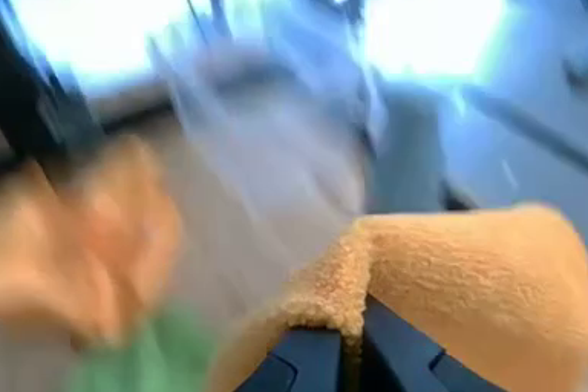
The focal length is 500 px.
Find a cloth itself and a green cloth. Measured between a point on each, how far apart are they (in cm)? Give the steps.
Cloth itself: at (68, 250), depth ≈ 53.3 cm
Green cloth: at (140, 378), depth ≈ 42.1 cm
Difference in the image plane ≈ 15.4 cm
Depth difference = 53.3 − 42.1 = 11.2 cm
Straight-line distance = √(difference in the image plane² + depth difference²) = √(15.4² + 11.2²) = 19.0 cm
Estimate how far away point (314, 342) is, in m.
0.079
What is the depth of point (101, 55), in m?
0.873
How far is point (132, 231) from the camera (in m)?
0.566
